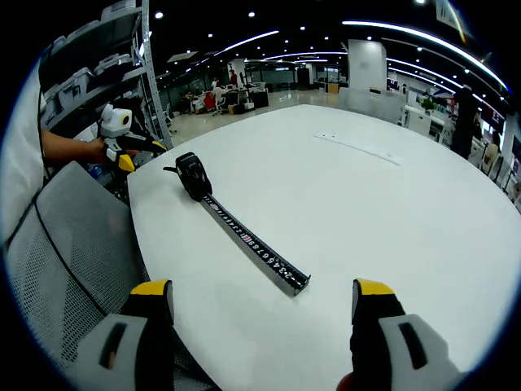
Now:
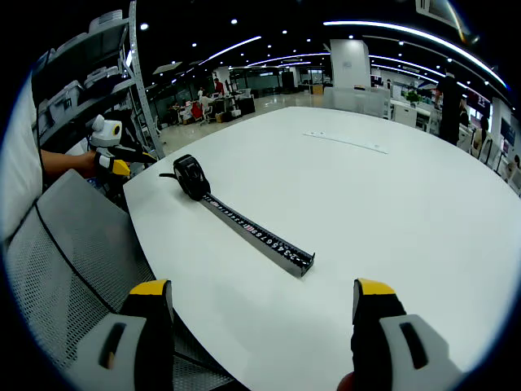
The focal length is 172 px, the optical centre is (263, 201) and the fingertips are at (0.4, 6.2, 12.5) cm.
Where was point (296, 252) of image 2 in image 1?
[292, 270]
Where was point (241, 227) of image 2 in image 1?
[238, 237]
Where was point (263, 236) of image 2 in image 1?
[260, 249]
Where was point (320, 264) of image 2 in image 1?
[315, 285]
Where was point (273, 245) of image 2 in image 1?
[268, 260]
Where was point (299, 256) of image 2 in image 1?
[294, 276]
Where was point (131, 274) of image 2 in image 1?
[128, 275]
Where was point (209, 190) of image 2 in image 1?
[210, 191]
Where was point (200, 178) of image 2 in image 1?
[202, 178]
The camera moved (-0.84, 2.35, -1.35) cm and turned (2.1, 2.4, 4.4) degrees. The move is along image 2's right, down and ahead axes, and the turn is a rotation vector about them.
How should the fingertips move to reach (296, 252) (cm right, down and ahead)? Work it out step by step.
Match in image 1: (292, 270)
Lens distortion: too large to triangulate
Depth by eye ≈ 19.8 cm
Right of the camera ≈ 4.0 cm
Down from the camera ≈ 6.1 cm
Offset = (right, down, depth) − fingertips = (4.0, 6.1, 19.8) − (0.4, 6.2, 12.5) = (3.6, -0.1, 7.3) cm
Between the fingers? no
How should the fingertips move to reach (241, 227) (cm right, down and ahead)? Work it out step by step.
Match in image 1: (238, 237)
Lens distortion: small
With the camera's turn undone = (238, 237) rotated by (-2.1, -2.4, -4.4) degrees = (233, 246)
Shift in y = 246 − 227 = 19 px
Pixels from centre = 246 − 201 = 45 px
Depth = (focal length × move down − pixels from centre × move ahead) ÷ shift = (172 × 2.35 − 45 × (-1.35)) ÷ 19 = (404.2 − (-60.75)) ÷ 19 = 464.95 ÷ 19 = 24.5 cm
Right of the camera = (x − centre x) × depth ÷ focal length = (241 − 263) × 24.5 ÷ 172 = -3.1 cm
Down from the camera = (y − centre y) × depth ÷ focal length = (227 − 201) × 24.5 ÷ 172 = 3.7 cm
Offset = (right, down, depth) − fingertips = (-3.1, 3.7, 24.5) − (0.4, 6.2, 12.5) = (-3.5, -2.5, 12.0) cm
Between the fingers? no
